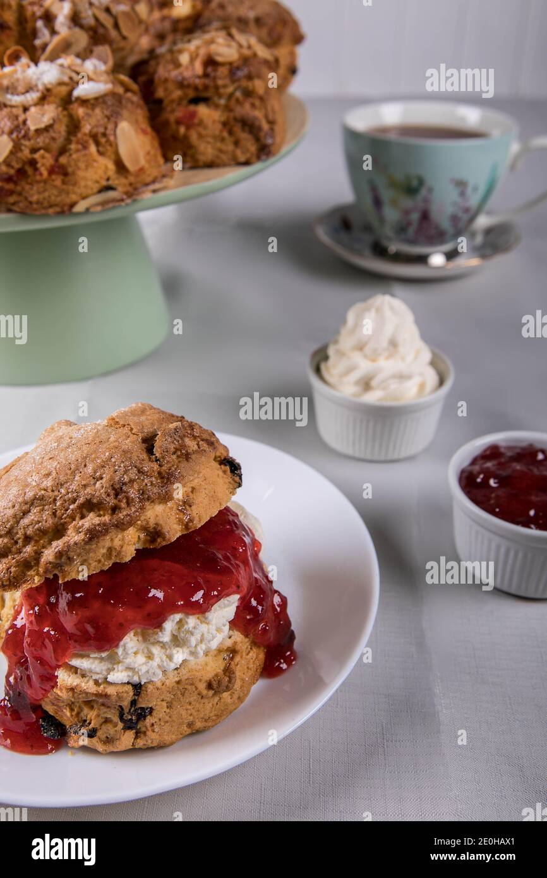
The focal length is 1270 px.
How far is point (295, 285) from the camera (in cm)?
84.9
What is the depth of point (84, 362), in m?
0.73
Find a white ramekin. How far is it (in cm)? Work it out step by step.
Pixel: (377, 416)
Opposite edges: (315, 414), (440, 416)
Size in the image = sqrt((440 - 315)^2 + (416 - 414)^2) = 125 px
Actual size: about 6.4 cm
Distance from the camera = focal length * actual size / size in the image = 1270 * 6.4 / 125 = 65.0 cm
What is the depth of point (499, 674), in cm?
54.8
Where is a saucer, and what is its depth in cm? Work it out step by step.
Pixel: (407, 265)
Opposite edges: (319, 239), (515, 246)
Size in the image = sqrt((515 - 319)^2 + (246 - 239)^2) = 196 px
Actual size: about 13.1 cm
Distance from the camera = focal length * actual size / size in the image = 1270 * 13.1 / 196 = 84.9 cm
